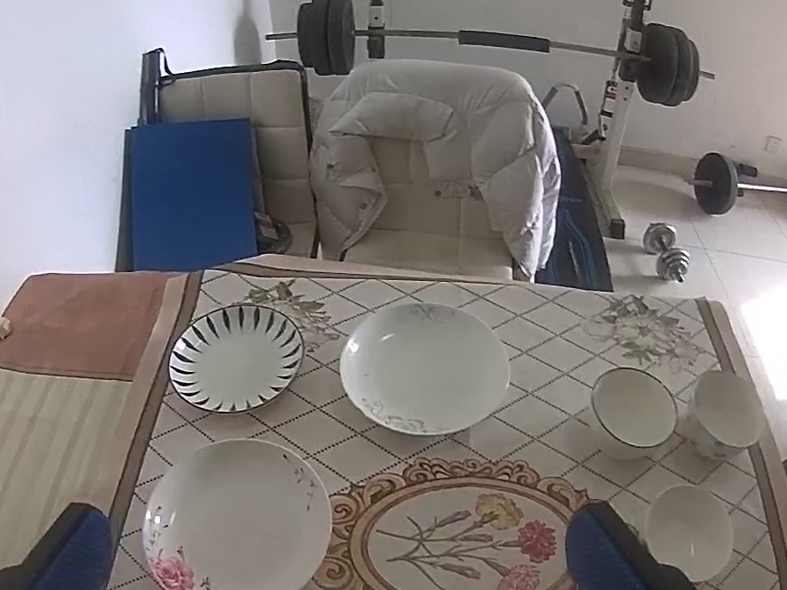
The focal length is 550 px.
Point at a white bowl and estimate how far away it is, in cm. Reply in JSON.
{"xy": [727, 415], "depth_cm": 56.8}
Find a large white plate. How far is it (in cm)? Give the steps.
Location: (425, 369)
Edges: (340, 354), (509, 385)
Apparent size = √((509 − 340)² + (385 − 354)²) = 172 px
Physical size ≈ 21.9 cm
Depth = focal length × physical size ÷ apparent size = 550 × 21.9 ÷ 172 = 70.0 cm
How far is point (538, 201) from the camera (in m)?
1.185
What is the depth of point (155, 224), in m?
1.216
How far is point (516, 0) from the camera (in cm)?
187.1
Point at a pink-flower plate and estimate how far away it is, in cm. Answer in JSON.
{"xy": [238, 523], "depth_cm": 57.3}
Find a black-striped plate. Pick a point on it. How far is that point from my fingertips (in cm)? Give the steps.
Where the fingertips would meet: pixel (336, 487), depth ≈ 13.1 cm
Black-striped plate: pixel (238, 356), depth ≈ 74.3 cm
Ahead = object depth − fingertip depth = 74.3 − 13.1 = 61.2 cm
Right of the fingertips ≈ -13.4 cm
Down from the fingertips ≈ -1.8 cm
Distance = √(ahead² + right² + down²) = √(61.2² + (-13.4)² + (-1.8)²) = 62.7 cm
